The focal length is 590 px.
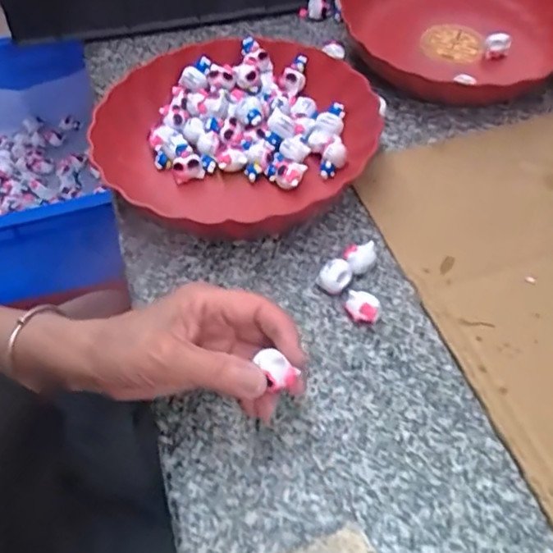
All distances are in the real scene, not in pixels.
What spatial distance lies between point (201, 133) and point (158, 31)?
0.229 metres

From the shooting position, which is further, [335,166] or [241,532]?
[335,166]

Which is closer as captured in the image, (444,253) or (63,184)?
(444,253)

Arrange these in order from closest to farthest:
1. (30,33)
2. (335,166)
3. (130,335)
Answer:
(130,335)
(335,166)
(30,33)

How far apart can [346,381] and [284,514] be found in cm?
9.8

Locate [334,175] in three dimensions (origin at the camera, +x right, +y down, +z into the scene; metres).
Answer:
(0.052, -0.091, 0.527)

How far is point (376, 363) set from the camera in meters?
0.413

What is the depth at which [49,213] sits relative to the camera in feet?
2.232

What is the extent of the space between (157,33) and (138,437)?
1.548ft

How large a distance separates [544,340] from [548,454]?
0.086 m

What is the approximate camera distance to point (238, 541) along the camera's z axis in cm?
34.4

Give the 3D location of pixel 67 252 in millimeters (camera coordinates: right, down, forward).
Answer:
(-242, -28, 683)

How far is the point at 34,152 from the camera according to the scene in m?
0.939

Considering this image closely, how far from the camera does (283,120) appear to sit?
1.760 ft

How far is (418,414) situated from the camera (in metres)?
0.389

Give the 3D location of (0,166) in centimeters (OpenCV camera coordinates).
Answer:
(-42.5, -16.9, 90.7)

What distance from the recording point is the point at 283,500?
0.358 metres

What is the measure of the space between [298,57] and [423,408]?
0.370 metres

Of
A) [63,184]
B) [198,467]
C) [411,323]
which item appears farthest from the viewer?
[63,184]

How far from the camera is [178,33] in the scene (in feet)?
2.299

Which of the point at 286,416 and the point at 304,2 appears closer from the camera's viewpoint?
the point at 286,416

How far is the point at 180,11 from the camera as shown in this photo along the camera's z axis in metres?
0.718

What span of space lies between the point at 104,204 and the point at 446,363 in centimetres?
43.7
